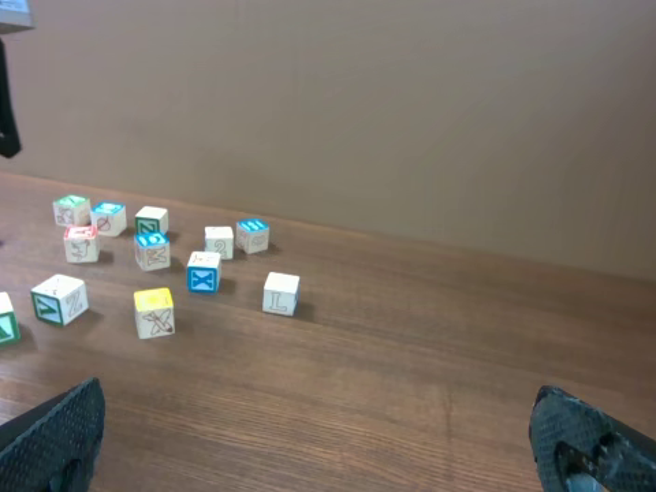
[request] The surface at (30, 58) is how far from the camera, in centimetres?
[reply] 59.4 cm
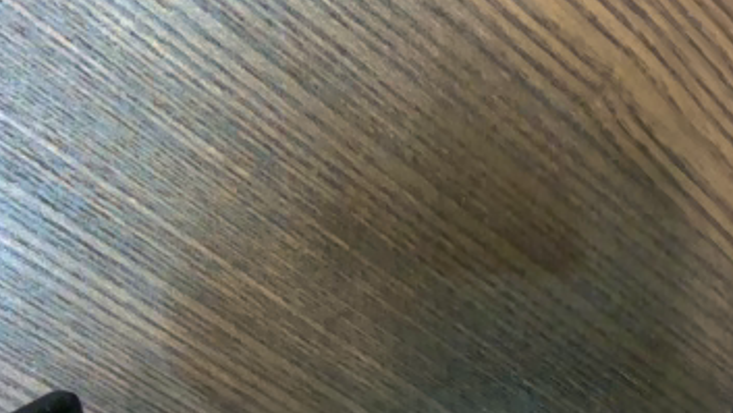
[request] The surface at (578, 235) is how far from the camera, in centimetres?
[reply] 11.7 cm
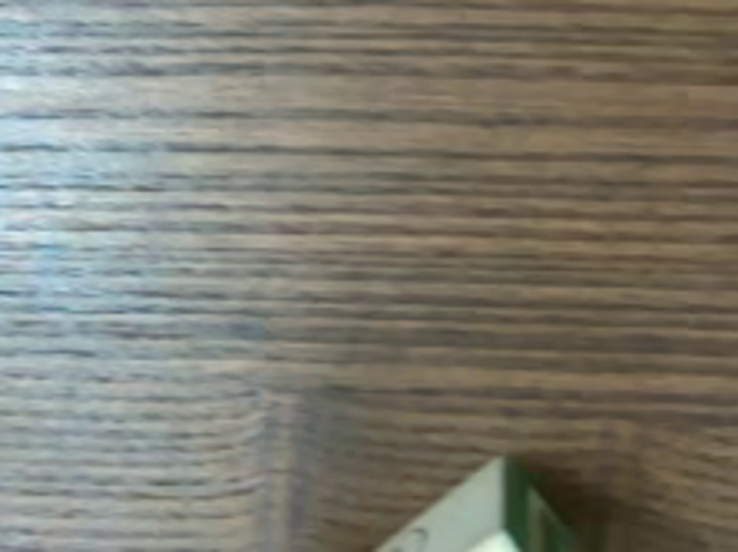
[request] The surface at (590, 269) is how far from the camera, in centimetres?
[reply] 11.4 cm
